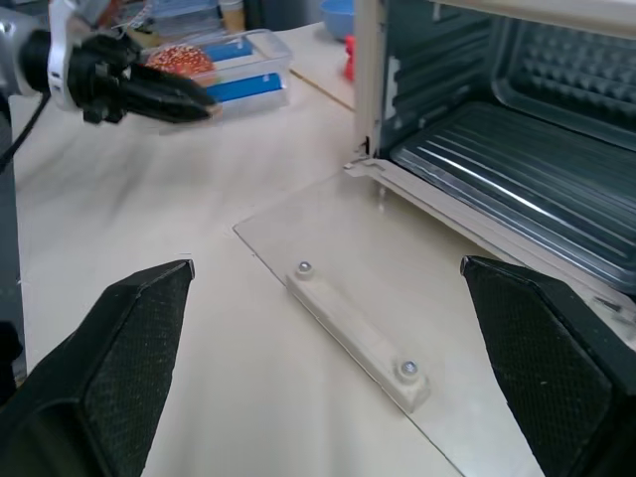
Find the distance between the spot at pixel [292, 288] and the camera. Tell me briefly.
About 28.7 centimeters.

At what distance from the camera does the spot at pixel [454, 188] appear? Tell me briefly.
Looks like 32.1 centimeters.

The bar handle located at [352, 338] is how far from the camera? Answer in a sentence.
I'd estimate 24.9 centimeters.

